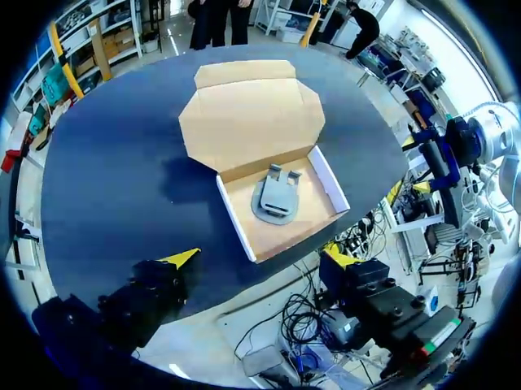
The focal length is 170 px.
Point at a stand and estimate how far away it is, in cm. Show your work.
Location: (278, 199)
Opposite edges: (269, 222), (284, 171)
Size in the image = √((284 - 269)² + (222 - 171)²) = 53 px
Physical size ≈ 9.2 cm
Distance from the camera = focal length · physical size / size in the image = 170 · 9.2 / 53 = 29.5 cm
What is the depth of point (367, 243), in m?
1.131
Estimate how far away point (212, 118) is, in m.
0.234
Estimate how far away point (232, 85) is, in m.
0.242
